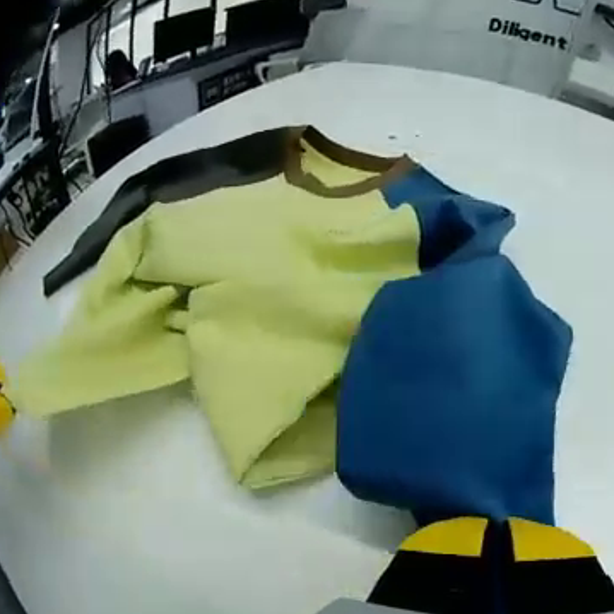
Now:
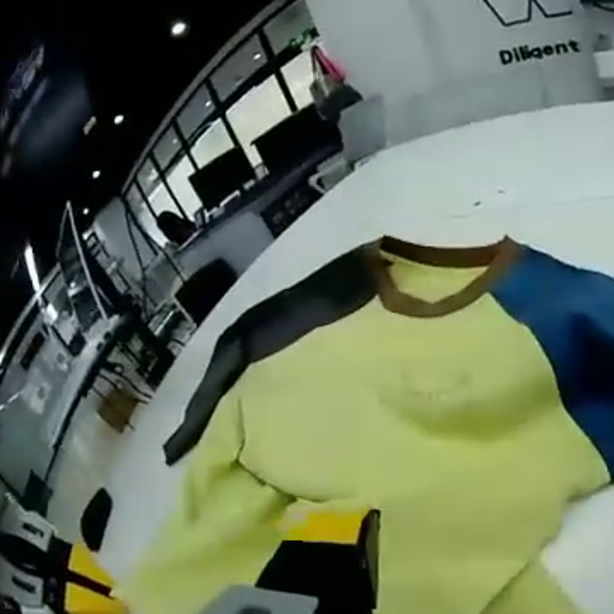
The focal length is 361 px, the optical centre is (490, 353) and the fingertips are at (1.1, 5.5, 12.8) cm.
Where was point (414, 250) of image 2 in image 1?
[327, 145]
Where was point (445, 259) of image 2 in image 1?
[350, 158]
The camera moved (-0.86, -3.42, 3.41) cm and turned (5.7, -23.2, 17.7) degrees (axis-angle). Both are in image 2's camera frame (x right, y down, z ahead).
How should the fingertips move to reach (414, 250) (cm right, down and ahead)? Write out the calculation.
Same point in image 1: (327, 145)
Lens distortion: too large to triangulate
Depth by eye ≈ 31.1 cm
Right of the camera ≈ -6.9 cm
Down from the camera ≈ -9.3 cm
From the fingertips = (right, down, depth) − fingertips = (-6.9, -9.3, 31.1) − (1.1, 5.5, 12.8) = (-8.0, -14.8, 18.3) cm
Between the fingers? no
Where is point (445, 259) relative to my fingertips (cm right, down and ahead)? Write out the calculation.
Same point in image 1: (350, 158)
Lens distortion: too large to triangulate
Depth by eye ≈ 30.8 cm
Right of the camera ≈ -4.0 cm
Down from the camera ≈ -8.3 cm
From the fingertips = (right, down, depth) − fingertips = (-4.0, -8.3, 30.8) − (1.1, 5.5, 12.8) = (-5.1, -13.8, 18.0) cm
Between the fingers? no
